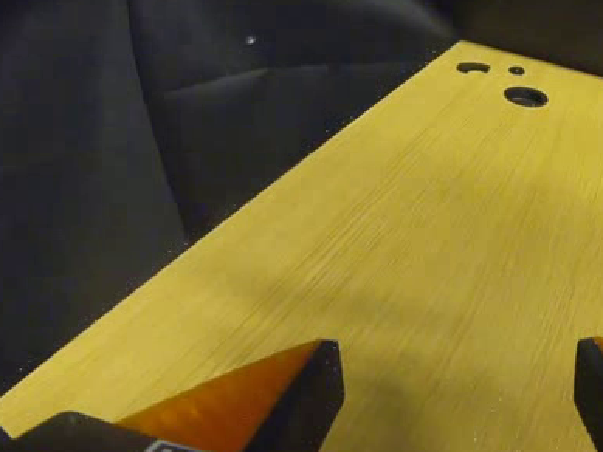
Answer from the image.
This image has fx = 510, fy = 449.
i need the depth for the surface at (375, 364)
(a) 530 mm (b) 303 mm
(b)
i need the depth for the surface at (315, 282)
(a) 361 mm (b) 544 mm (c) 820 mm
(a)
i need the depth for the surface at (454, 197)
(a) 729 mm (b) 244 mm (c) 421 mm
(c)
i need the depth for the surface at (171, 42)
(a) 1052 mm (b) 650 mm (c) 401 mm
(b)
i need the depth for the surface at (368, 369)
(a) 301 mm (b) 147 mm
(a)
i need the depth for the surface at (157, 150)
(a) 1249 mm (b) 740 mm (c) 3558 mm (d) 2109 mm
(b)
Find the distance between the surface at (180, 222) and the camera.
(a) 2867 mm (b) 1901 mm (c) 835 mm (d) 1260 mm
(c)
